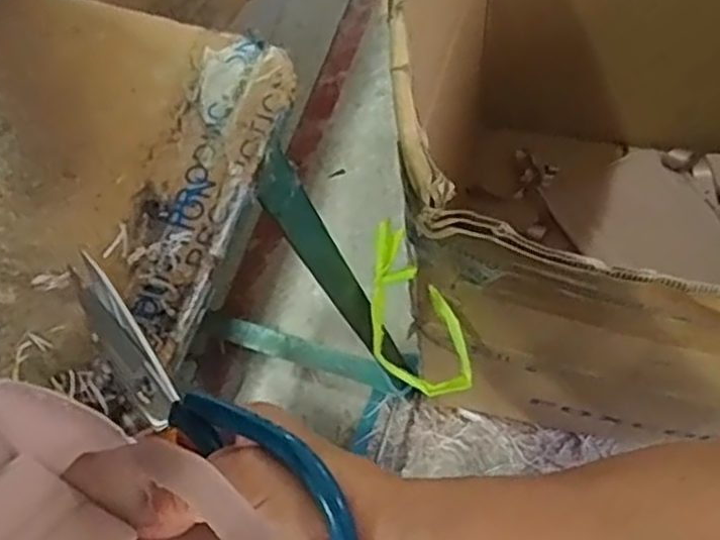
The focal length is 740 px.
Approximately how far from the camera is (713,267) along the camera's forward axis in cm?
105.4

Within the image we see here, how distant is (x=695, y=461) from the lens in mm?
327

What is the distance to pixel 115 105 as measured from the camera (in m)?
0.418

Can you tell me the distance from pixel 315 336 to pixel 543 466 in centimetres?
41.8

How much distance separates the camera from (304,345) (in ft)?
3.530

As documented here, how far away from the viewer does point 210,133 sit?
404 mm

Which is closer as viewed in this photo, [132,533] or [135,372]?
[132,533]

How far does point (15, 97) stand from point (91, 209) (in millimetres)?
86

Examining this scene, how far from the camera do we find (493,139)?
1199mm

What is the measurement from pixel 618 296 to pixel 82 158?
14.46 inches

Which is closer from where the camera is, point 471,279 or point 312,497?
point 312,497

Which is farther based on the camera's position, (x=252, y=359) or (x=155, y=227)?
(x=252, y=359)

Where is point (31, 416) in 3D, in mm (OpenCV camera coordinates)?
(-123, 56, 287)

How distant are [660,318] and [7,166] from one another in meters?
0.447

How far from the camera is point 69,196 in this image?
15.80 inches

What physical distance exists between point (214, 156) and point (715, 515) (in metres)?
0.298

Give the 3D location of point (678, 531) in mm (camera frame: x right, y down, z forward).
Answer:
(137, 113, 303)

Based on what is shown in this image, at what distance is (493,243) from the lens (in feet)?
1.785

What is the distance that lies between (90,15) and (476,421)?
793 millimetres

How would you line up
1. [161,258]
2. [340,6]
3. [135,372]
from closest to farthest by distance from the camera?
1. [135,372]
2. [161,258]
3. [340,6]

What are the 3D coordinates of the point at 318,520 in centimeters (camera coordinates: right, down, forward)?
(-1.5, 9.3, 27.2)

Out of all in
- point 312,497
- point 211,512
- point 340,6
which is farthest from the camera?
point 340,6

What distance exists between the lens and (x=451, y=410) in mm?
1080
